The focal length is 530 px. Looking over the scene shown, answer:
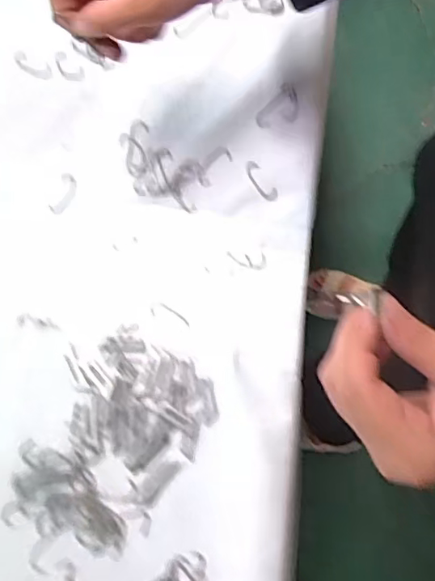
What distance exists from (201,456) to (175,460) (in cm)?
1.9

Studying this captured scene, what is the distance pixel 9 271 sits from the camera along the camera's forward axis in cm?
44.4

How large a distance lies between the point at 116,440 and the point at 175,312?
99mm

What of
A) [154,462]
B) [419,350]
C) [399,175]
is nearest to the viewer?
[419,350]

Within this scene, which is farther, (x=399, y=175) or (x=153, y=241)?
(x=399, y=175)

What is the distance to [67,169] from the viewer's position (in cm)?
44.2

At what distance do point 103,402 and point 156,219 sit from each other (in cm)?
14.1

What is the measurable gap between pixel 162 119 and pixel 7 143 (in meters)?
0.132

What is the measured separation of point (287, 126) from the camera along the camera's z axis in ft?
1.404

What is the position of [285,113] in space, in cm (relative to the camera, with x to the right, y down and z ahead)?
(5.8, -15.1, 42.8)

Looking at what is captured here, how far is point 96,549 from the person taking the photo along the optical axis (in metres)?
0.424

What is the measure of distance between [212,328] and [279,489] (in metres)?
0.122

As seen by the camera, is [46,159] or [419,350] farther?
[46,159]

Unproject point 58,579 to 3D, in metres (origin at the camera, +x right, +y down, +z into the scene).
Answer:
(-0.107, 0.191, 0.425)

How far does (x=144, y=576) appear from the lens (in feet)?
1.376

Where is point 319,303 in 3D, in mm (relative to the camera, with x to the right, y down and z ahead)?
(216, 19, 1120)

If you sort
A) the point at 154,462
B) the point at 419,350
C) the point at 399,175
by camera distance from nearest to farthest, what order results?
the point at 419,350 → the point at 154,462 → the point at 399,175

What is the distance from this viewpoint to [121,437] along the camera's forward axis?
425 mm

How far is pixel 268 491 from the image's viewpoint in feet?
1.368

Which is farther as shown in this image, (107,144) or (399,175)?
(399,175)

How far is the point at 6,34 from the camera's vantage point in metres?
0.463

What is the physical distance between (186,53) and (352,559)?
43.56 inches

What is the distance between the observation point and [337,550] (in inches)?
47.30
